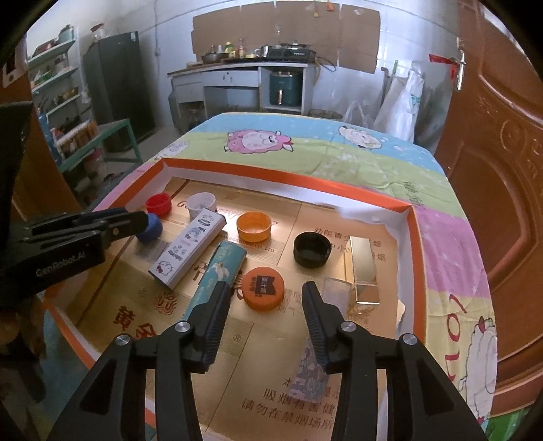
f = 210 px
Q: To bring the orange-rimmed tray at x=288, y=181 to the blue cap at x=152, y=229, should the robot move it toward the left or the right side of the image?
A: Left.
Q: Pick the white patterned box at x=188, y=251 as your reference: is the flowered box at x=311, y=373 to the left or to the right in the frame?
A: Right.
Q: If you use the black cap at x=312, y=249 as a reference, is the teal box at x=217, y=275 on the left or the right in the photo?
A: Left.
Q: If the red cap at x=158, y=204 stays put, which way does the gold box at x=364, y=270 go to reach it, right or left?
A: Left.
Q: Keeping the flowered box at x=311, y=373 where it is, which way must the white cap at x=202, y=204 be moved to reach it, right or left?
A: Right.
Q: At a 2 cm opening, is the black cap at x=312, y=249 narrow enough for the gripper fingers?
A: No.
Q: Answer down or up: on screen, which way is the teal box at x=217, y=275 from the red cap at x=158, y=204?
A: Down.
Q: Answer farther or closer: relative to the camera, which way must the orange-rimmed tray at x=288, y=181 move to reach the gold box at x=364, y=270?
A: Closer.
